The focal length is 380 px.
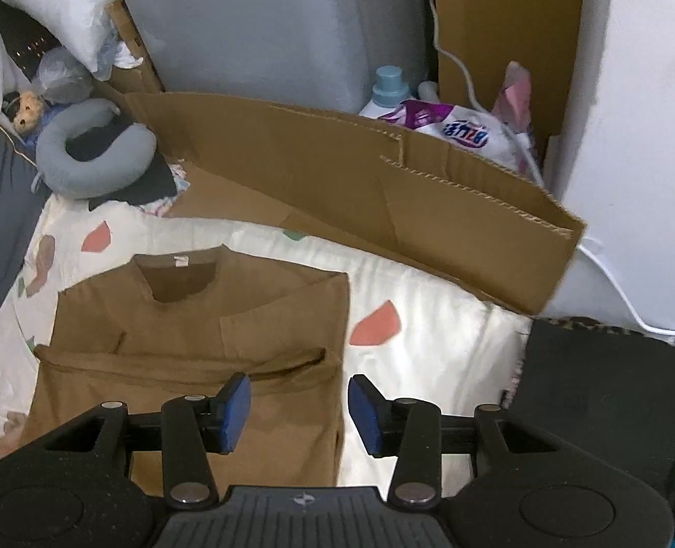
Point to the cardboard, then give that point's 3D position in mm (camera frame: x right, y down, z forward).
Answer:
(361, 191), at (35, -117, 535)

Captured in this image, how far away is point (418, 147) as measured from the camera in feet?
1.43

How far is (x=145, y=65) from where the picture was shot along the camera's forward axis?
2.052 ft

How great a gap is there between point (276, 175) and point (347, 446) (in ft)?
1.50

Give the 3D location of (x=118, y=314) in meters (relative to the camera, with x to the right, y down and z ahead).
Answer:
(-0.377, 0.066, 0.579)

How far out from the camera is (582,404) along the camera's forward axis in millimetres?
314

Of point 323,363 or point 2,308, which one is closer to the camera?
point 323,363

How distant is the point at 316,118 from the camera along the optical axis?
47.8 cm

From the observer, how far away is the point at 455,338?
47.6 cm

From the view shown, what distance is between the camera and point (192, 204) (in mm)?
752

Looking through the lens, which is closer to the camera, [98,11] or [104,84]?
[98,11]

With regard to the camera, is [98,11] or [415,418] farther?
[98,11]

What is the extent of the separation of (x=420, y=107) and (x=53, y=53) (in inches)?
30.49

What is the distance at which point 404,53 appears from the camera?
1.955 feet

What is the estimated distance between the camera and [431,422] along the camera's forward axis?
85mm

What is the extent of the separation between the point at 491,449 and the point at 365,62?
57.4 cm

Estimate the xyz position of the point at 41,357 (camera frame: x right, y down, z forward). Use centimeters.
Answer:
(-54.6, 14.8, 53.8)

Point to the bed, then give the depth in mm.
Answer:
(439, 334), 484 mm

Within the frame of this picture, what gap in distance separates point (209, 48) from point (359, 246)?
42.3 cm
